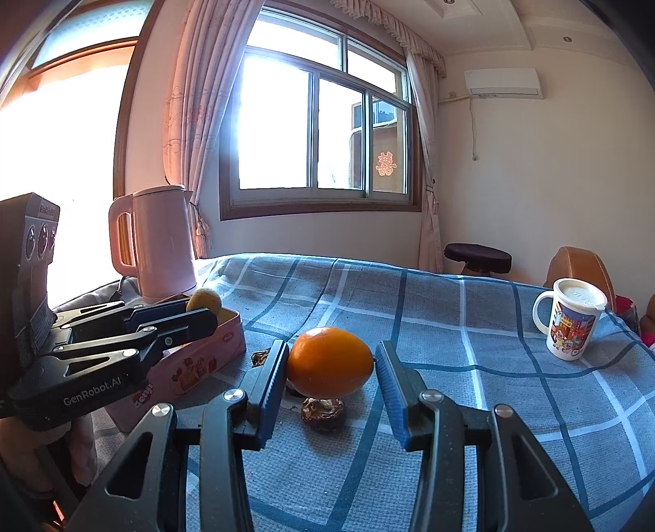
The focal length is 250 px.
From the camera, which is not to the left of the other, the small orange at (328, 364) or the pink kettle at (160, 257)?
The small orange
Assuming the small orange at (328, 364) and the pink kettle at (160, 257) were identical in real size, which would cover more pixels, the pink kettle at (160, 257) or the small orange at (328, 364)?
The small orange
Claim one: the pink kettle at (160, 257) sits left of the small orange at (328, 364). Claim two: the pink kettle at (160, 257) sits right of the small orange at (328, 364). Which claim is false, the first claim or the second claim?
The second claim
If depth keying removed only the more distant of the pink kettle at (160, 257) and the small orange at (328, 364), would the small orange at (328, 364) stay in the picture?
Yes
